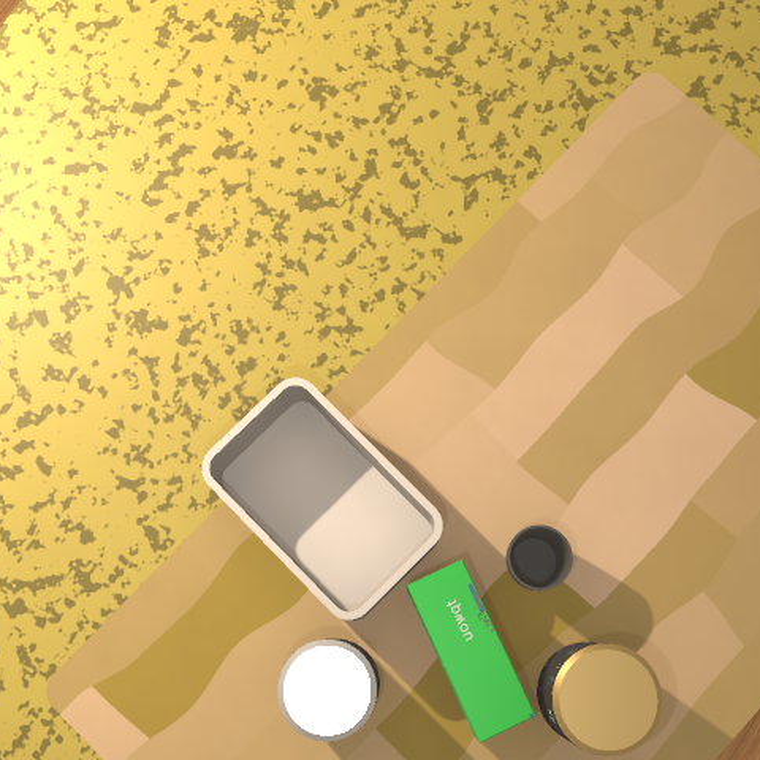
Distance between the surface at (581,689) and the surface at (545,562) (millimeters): 141 millimetres
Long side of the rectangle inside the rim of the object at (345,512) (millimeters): 151 millimetres
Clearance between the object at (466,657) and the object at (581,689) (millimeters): 9 millimetres
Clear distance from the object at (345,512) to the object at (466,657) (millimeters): 6 millimetres
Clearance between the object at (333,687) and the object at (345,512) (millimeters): 14 millimetres
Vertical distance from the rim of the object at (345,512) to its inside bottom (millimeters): 68 millimetres
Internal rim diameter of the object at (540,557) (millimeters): 44 millimetres
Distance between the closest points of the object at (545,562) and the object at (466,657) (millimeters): 29 millimetres
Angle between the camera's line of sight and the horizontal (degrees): 79 degrees
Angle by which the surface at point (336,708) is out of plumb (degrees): 90 degrees
